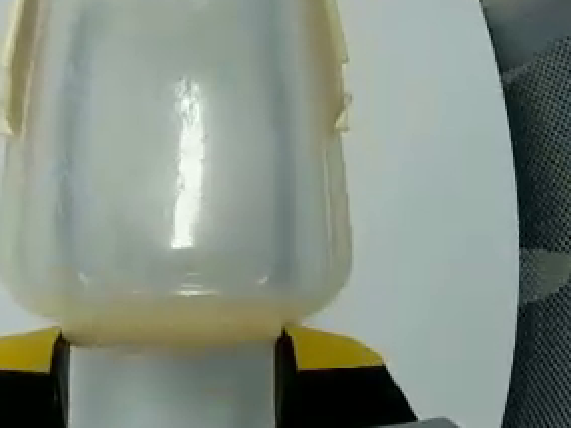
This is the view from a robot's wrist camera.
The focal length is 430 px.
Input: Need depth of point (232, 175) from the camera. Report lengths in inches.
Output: Point (232, 175) sits about 7 inches away.
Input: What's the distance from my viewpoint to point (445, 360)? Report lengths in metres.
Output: It's 0.21 metres away.
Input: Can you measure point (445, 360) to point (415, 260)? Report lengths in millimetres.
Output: Roughly 58 millimetres in a straight line.
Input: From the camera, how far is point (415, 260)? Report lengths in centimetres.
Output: That's 21 centimetres.
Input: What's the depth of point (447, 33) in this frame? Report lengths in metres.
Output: Maybe 0.24 metres.
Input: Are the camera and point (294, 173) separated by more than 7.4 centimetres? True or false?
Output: True
